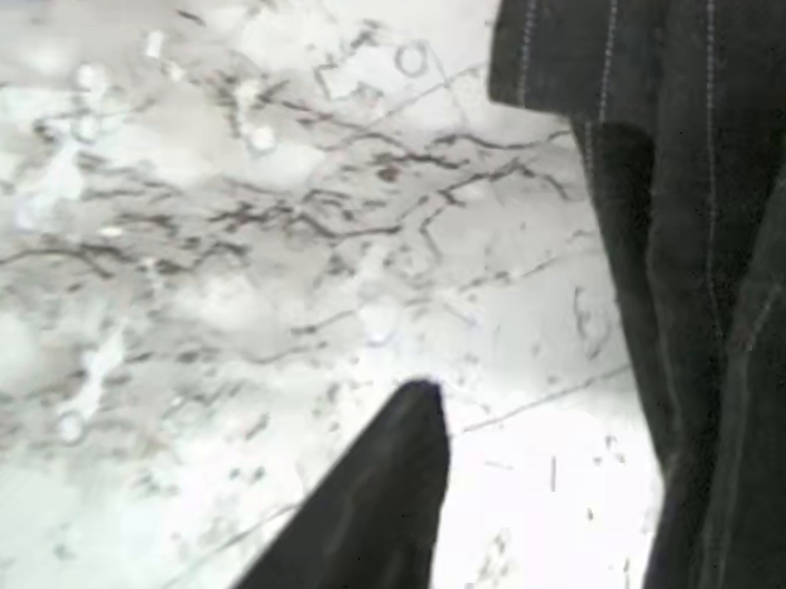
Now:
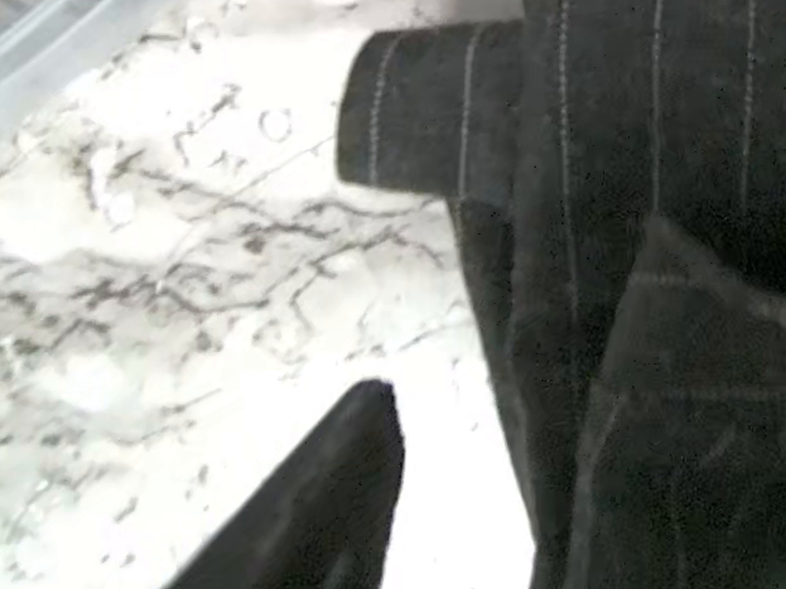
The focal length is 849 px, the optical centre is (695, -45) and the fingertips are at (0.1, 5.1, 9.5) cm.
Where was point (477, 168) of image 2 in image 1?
[619, 89]
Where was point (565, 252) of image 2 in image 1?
[707, 164]
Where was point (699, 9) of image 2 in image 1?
out of view
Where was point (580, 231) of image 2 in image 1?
[721, 144]
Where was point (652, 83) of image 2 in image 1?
out of view
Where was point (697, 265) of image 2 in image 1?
out of view
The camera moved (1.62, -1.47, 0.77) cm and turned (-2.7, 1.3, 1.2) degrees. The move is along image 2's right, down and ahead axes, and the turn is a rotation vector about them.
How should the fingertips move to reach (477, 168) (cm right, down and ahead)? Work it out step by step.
Match in image 1: (619, 89)
Lens distortion: small
Corrected for the turn = (619, 89) rotated by (2.7, -1.3, -1.2) degrees = (602, 50)
Parallax in x = 602 - 477 = 125 px
Pixels from centre = 602 - 695 = -93 px
Depth = (focal length * move right - pixels from centre * move ahead) / parallax = (849 * 1.62 - (-93) * 0.77) / 125 = (1375.38 - (-71.61)) / 125 = 1446.99 / 125 = 11.6 cm
Right of the camera ≈ -3.0 cm
Down from the camera ≈ 2.7 cm
From the fingertips = (right, down, depth) - fingertips = (-3.0, 2.7, 11.6) - (0.1, 5.1, 9.5) = (-3.1, -2.4, 2.1) cm
Between the fingers? no
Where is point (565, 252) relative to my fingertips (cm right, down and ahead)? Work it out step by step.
Match in image 1: (707, 164)
Lens distortion: small
Corrected for the turn = (707, 164) rotated by (2.7, -1.3, -1.2) degrees = (692, 122)
Parallax in y = 122 - 252 = -130 px
Pixels from centre = 122 - (-45) = 167 px
Depth = (focal length * move down - pixels from centre * move ahead) / parallax = (849 * (-1.47) - 167 * 0.77) / (-130) = (-1248.03 - 128.59) / (-130) = -1376.62 / (-130) = 10.6 cm
Right of the camera ≈ -1.6 cm
Down from the camera ≈ 3.5 cm
From the fingertips = (right, down, depth) - fingertips = (-1.6, 3.5, 10.6) - (0.1, 5.1, 9.5) = (-1.7, -1.6, 1.1) cm
Between the fingers? no
